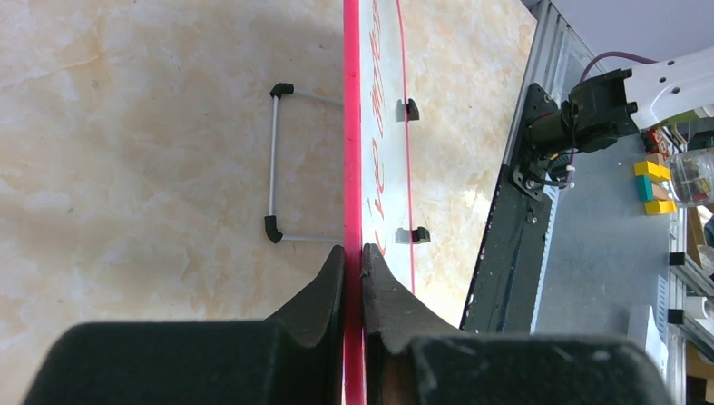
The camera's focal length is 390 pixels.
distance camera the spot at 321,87 Around 42.2 centimeters.
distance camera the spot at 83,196 Around 28.7 centimeters.
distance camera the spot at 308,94 Around 40.9 centimeters.
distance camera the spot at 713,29 Around 68.9 centimeters.
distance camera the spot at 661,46 Around 74.2 centimeters.
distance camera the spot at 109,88 Around 31.0 centimeters.
